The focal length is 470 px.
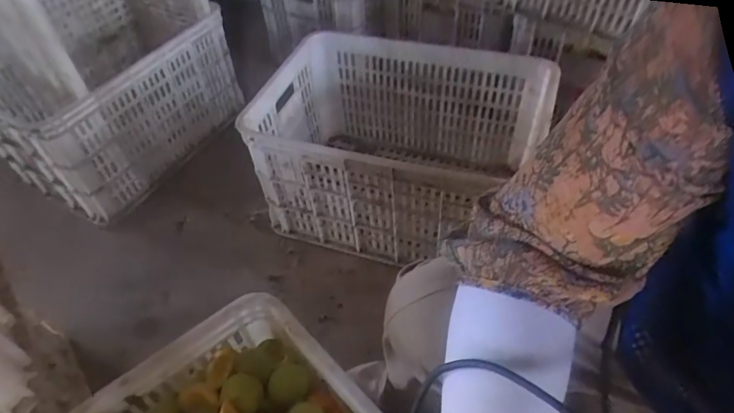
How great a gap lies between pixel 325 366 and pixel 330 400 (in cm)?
6.5

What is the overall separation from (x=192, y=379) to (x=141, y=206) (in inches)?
22.58

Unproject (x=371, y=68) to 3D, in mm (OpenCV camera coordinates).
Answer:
(9, -311, 1068)

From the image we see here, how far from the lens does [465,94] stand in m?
1.016

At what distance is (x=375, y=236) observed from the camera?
93.6 centimetres

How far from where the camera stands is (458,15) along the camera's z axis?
1.184m

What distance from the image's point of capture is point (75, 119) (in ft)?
3.026

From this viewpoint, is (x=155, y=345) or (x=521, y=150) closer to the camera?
(x=155, y=345)

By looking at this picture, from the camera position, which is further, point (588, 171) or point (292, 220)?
point (292, 220)

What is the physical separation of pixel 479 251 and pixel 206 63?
1.065 meters

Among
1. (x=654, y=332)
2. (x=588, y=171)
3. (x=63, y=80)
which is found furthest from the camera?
(x=63, y=80)

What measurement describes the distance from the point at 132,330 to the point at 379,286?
0.461 metres

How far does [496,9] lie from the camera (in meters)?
1.140

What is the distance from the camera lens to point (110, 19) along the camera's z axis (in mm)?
1185

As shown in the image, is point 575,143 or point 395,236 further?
point 395,236

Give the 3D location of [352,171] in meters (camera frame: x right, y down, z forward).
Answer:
(-0.024, -0.058, 0.778)

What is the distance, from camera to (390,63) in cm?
104.4

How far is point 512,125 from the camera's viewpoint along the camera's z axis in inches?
40.45

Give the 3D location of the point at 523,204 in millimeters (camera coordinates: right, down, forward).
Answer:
(103, -1, 310)

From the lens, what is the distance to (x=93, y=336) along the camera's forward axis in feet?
2.882

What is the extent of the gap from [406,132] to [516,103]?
270mm

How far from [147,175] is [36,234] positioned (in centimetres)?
25.8

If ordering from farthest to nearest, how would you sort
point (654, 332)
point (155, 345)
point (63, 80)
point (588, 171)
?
point (63, 80) > point (155, 345) > point (654, 332) > point (588, 171)
